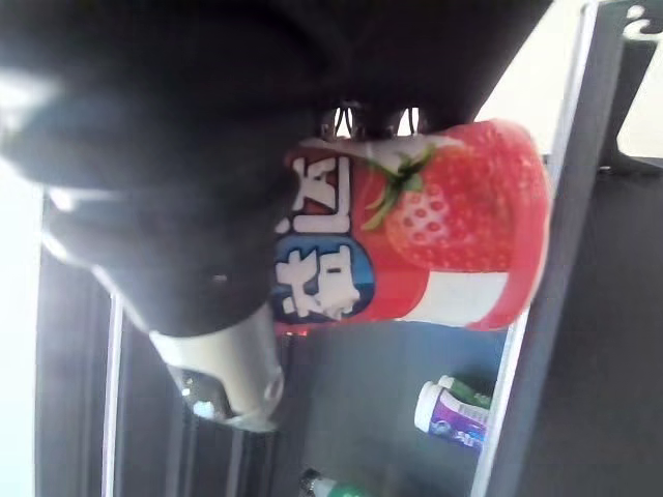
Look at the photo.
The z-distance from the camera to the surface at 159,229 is 54 mm.
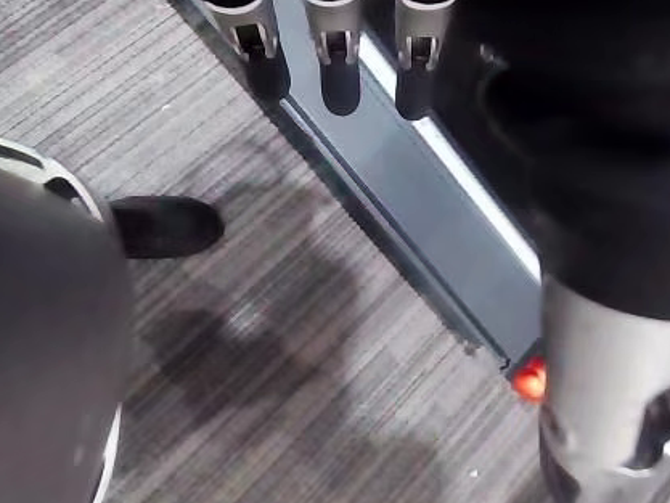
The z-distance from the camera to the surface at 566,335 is 94 mm.
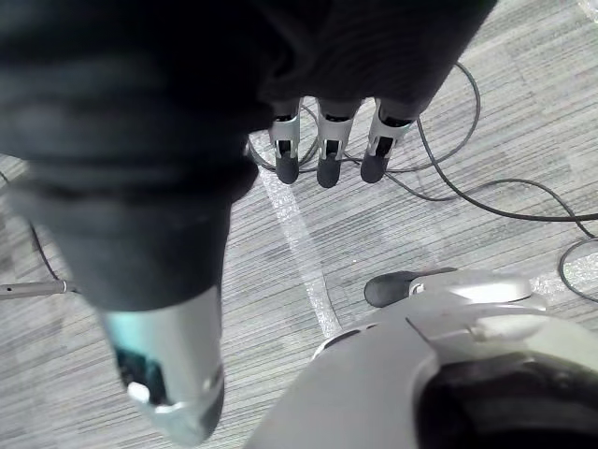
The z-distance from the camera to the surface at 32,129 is 42 mm.
